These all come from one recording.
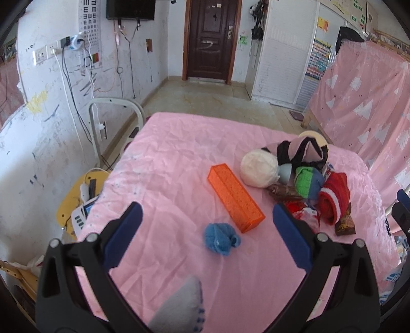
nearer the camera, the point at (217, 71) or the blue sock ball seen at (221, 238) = blue sock ball seen at (221, 238)
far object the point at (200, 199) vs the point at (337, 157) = point at (337, 157)
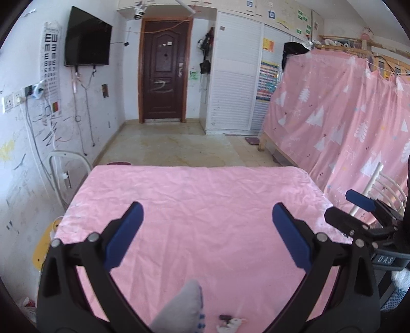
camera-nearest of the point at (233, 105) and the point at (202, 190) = point at (202, 190)
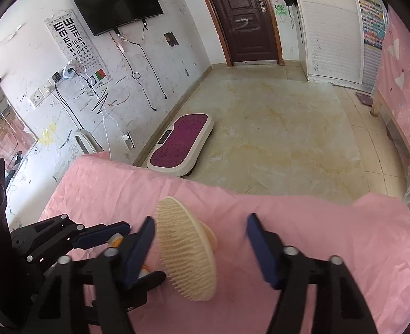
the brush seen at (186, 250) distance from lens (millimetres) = 91
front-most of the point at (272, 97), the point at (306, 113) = point at (306, 113)
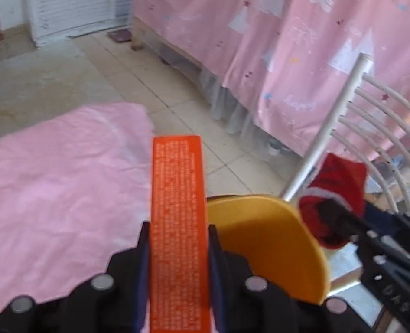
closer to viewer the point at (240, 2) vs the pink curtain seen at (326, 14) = pink curtain seen at (326, 14)
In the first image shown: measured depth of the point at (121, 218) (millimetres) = 80
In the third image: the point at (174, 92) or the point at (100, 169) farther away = point at (174, 92)
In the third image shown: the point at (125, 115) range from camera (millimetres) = 1201
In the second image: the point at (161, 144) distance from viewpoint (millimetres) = 2118
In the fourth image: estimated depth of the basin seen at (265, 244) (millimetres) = 475
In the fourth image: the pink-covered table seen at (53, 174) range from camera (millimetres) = 227
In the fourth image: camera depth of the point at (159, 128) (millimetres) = 1401
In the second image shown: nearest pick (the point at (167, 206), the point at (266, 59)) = point at (167, 206)
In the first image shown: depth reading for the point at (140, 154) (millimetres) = 235
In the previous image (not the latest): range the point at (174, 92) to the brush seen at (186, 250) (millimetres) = 1891
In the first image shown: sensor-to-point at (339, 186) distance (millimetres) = 162
